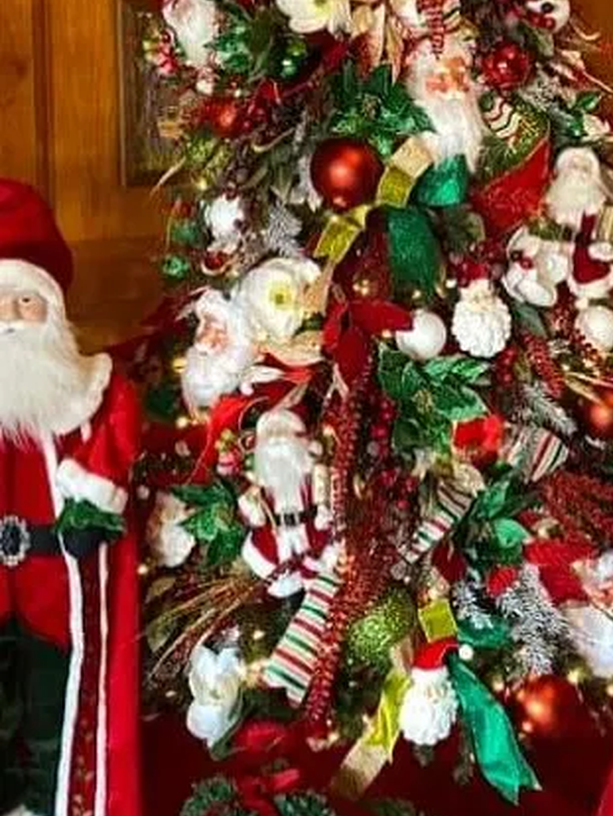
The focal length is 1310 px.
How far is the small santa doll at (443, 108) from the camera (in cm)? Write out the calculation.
Edges: (447, 35), (472, 171)
Actual size ≈ 18.5 cm
Apparent size = √((472 − 447)² + (171 − 35)²) = 138 px
Depth = focal length × actual size ÷ apparent size = 1310 × 18.5 ÷ 138 = 175.6 cm
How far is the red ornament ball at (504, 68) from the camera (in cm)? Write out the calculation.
Edges: (506, 39), (506, 91)
Actual size ≈ 7.1 cm
Apparent size = 91 − 39 = 52 px
Depth = focal length × actual size ÷ apparent size = 1310 × 7.1 ÷ 52 = 178.9 cm
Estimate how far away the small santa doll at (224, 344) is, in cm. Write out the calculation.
Edges: (217, 290), (191, 413)
Actual size ≈ 17.7 cm
Apparent size = √((217 − 191)² + (413 − 290)²) = 126 px
Depth = focal length × actual size ÷ apparent size = 1310 × 17.7 ÷ 126 = 184.0 cm
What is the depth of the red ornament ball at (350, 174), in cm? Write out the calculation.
Edges: (345, 137), (345, 211)
Actual size ≈ 9.6 cm
Apparent size = 211 − 137 = 74 px
Depth = focal length × actual size ÷ apparent size = 1310 × 9.6 ÷ 74 = 169.9 cm
